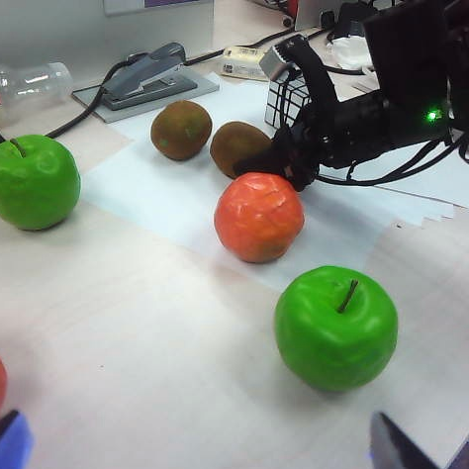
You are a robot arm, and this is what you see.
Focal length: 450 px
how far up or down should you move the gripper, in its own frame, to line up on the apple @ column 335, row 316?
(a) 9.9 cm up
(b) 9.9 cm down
b
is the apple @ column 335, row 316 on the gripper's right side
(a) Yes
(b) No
a
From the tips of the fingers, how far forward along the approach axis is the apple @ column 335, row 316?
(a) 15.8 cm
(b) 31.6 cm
a
